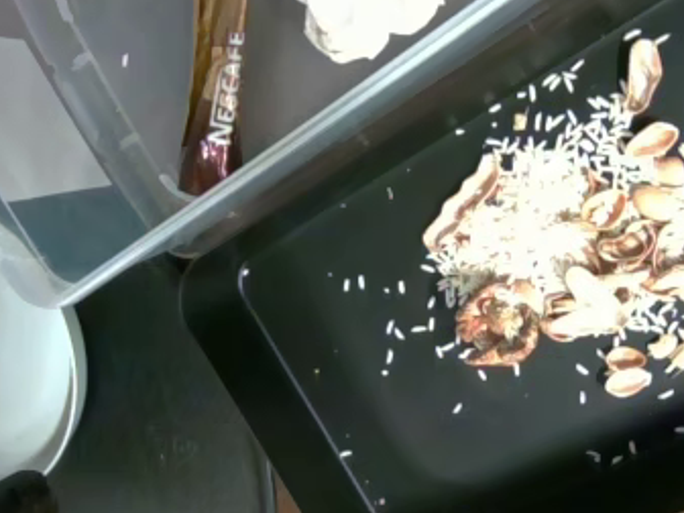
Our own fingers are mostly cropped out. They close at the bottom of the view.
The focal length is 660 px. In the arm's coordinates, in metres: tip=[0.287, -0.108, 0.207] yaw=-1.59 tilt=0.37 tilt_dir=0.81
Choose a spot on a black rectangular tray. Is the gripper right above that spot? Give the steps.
Black rectangular tray: pixel (461, 471)
Going straight down, the gripper lands at: (499, 265)
Gap right in the image ≈ -0.015 m
Gap up in the image ≈ -0.105 m
Image right, in the arm's axes = (cos(yaw), sin(yaw)) = (cos(-1.59), sin(-1.59)) = (-0.019, -1.000)
Image up, in the arm's axes = (-sin(yaw), cos(yaw)) = (1.000, -0.019)
Move = gap right × image right + gap up × image up = -0.015 × (-0.019, -1.000) + (-0.105) × (1.000, -0.019) = (-0.105, 0.017) m
Target = tip + move = (0.287, -0.108) + (-0.105, 0.017) = (0.182, -0.091) m
Length of the move = √((-0.105)² + 0.017²) = 0.106 m
Lined up (within 0.02 m)? 0.106 ≥ 0.02, so no
